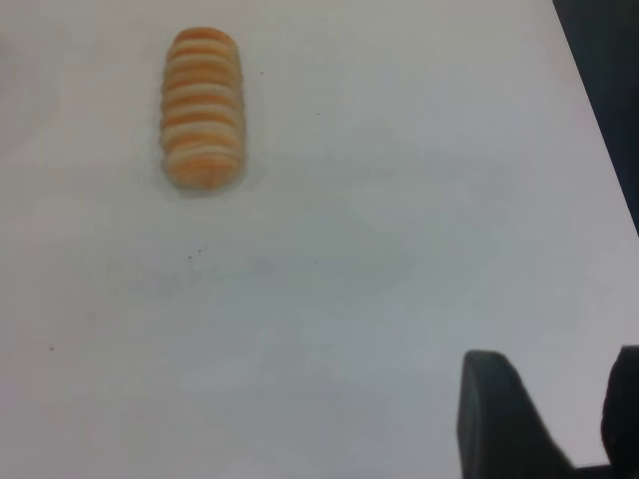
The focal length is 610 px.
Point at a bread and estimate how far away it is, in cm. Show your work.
Location: (203, 109)
Edge pixels: (161, 109), (244, 109)
Size in pixels = 244 - 161 = 83 px
Physical size: about 6.4 cm
Depth = focal length * physical size / size in pixels = 610 * 6.4 / 83 = 47.0 cm
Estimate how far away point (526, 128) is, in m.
0.527
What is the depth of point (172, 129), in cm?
46.0
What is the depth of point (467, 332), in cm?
44.5
